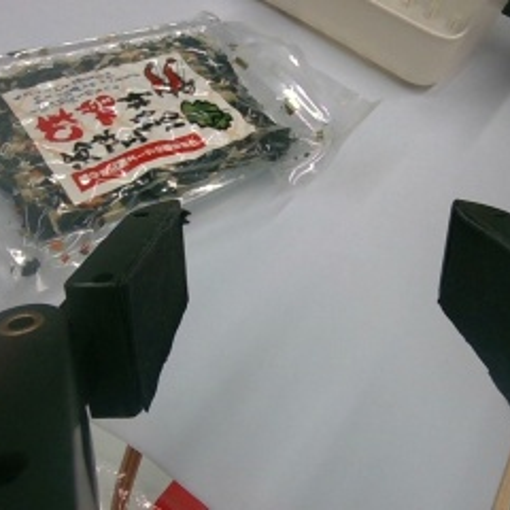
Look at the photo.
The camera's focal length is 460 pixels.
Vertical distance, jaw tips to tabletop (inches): 5
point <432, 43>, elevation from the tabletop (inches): 2
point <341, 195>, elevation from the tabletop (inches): 0
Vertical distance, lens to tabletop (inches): 8
